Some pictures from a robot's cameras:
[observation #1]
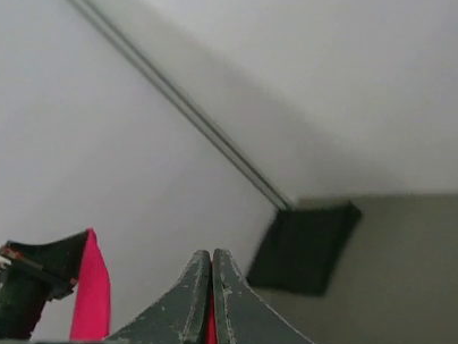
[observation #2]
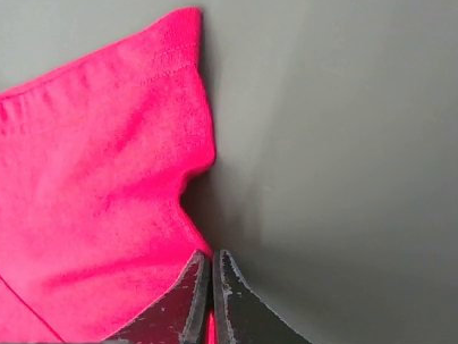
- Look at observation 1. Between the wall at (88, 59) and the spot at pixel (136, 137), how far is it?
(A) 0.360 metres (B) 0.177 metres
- (B) 0.177 metres
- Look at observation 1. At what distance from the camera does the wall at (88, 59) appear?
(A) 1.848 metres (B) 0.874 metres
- (B) 0.874 metres
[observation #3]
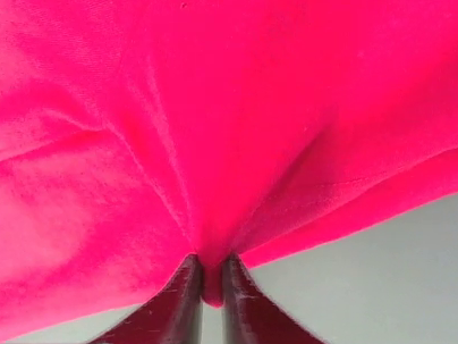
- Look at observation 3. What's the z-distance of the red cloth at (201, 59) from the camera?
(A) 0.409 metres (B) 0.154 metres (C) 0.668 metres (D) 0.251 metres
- (B) 0.154 metres
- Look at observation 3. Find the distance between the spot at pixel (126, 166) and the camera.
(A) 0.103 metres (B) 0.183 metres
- (B) 0.183 metres
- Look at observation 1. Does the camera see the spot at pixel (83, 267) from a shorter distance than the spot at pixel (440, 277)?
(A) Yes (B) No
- (A) Yes
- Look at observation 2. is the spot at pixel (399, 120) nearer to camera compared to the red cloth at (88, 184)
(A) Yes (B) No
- (A) Yes
